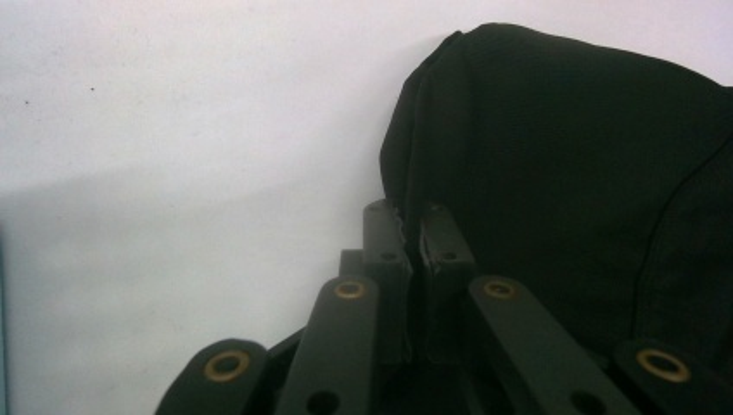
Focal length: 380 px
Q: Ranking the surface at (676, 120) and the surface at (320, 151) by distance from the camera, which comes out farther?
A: surface at (676, 120)
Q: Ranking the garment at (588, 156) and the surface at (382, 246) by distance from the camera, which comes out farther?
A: garment at (588, 156)
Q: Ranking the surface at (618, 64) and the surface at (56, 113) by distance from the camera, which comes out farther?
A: surface at (618, 64)
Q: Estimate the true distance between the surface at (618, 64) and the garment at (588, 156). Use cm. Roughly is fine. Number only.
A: 5
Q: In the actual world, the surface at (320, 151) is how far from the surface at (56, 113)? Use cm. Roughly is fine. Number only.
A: 9
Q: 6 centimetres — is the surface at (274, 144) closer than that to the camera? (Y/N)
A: N.
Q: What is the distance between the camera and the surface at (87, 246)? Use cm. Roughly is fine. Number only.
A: 12
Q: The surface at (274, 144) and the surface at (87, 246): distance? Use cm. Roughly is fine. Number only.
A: 7
